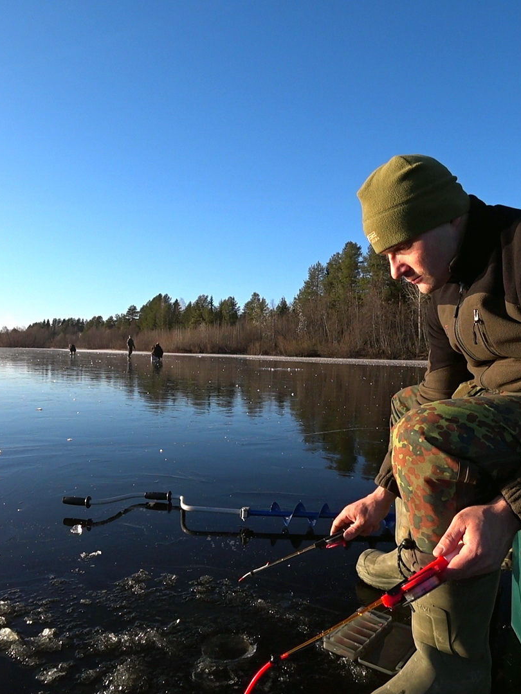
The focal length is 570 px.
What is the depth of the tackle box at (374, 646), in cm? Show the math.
Endpoints: (326, 636), (403, 665)
True span ~ 28.7 cm
Span in pixels = sqrt((403 - 326)**2 + (665 - 636)**2) = 82 px
Depth = focal length * true span / span in pixels = 570 * 28.7 / 82 = 199.5 cm
